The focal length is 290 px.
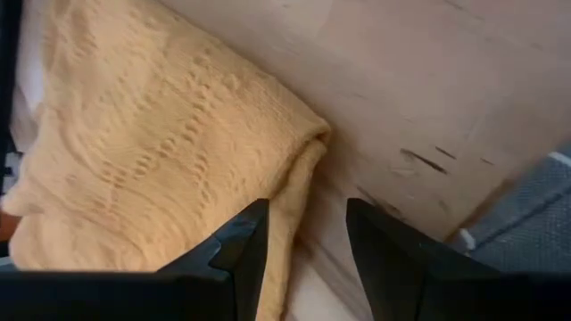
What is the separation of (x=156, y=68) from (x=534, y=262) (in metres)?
0.17

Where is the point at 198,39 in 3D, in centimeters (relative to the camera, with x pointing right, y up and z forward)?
(-4.3, 6.0, 14.4)

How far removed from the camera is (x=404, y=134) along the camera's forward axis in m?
0.10

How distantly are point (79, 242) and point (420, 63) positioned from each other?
23.8cm

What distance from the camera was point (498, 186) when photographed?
8.4 centimetres

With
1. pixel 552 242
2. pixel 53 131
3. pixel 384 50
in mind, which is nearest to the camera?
pixel 552 242

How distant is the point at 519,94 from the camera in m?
0.08

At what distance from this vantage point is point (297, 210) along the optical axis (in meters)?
0.12

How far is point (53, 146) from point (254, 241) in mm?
200

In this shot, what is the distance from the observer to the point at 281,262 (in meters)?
0.12

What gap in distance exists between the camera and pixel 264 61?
0.442 ft

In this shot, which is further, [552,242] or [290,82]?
[290,82]

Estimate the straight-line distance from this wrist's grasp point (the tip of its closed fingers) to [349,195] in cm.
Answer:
1.6

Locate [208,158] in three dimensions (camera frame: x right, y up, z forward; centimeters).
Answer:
(-3.8, 0.1, 14.2)

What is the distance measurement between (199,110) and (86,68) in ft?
0.34

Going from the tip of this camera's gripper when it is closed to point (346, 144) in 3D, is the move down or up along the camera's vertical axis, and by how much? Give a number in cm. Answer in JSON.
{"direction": "up", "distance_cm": 2.5}

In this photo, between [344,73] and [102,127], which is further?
[102,127]

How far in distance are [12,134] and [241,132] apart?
0.52 m

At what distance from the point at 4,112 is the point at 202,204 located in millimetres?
514

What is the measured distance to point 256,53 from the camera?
0.14 meters

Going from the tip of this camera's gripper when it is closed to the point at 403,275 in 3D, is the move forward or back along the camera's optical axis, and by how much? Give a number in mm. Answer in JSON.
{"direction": "back", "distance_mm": 43}

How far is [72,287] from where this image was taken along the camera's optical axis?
0.03 metres

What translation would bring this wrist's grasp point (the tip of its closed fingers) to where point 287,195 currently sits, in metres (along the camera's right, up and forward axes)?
(-0.009, 0.004, 0.007)

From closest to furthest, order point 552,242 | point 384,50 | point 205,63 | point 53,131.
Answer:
point 552,242 → point 384,50 → point 205,63 → point 53,131

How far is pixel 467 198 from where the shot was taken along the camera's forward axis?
0.292ft

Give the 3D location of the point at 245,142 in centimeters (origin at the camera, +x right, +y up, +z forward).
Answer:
(-1.7, 0.8, 12.7)
